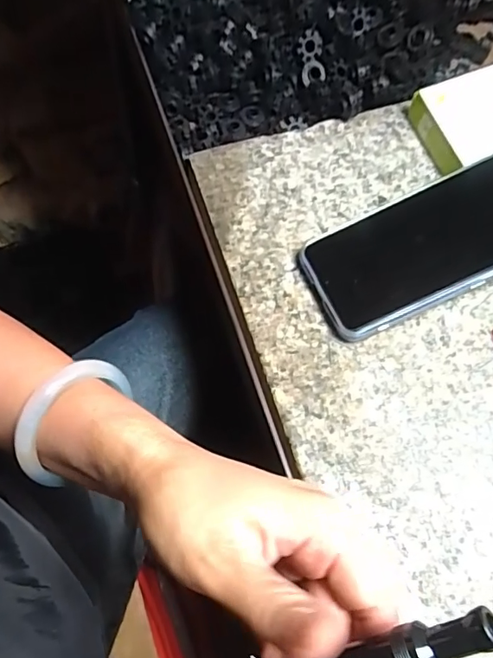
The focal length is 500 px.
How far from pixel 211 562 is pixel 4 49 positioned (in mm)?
974

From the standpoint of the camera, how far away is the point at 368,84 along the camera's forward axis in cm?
43.8

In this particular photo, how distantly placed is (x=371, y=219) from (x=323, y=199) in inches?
1.67

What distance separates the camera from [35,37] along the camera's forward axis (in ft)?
2.970

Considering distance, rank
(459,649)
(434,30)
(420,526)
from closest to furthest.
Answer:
1. (459,649)
2. (420,526)
3. (434,30)

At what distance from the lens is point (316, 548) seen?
170mm

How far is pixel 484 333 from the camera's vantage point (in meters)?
0.342

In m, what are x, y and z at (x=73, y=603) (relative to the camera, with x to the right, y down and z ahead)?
(-0.117, 0.185, 0.293)

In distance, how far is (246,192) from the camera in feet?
1.272

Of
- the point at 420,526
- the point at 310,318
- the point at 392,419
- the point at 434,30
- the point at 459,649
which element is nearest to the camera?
the point at 459,649

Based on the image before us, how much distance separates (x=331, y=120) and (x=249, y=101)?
7.0cm

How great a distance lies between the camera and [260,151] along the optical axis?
40.6 centimetres

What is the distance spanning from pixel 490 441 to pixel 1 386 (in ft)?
0.925

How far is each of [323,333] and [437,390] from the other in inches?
3.13

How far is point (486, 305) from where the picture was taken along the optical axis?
35.3 centimetres

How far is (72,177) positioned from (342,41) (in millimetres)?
832

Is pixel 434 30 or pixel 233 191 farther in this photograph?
pixel 434 30

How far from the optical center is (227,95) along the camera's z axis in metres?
0.448

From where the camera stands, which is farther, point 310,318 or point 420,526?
point 310,318

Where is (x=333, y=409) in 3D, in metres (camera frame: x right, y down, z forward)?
(0.053, 0.054, 0.308)

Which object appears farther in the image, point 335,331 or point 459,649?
point 335,331

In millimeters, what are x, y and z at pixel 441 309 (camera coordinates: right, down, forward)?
(126, -6, 349)

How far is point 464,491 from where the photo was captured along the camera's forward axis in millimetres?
287
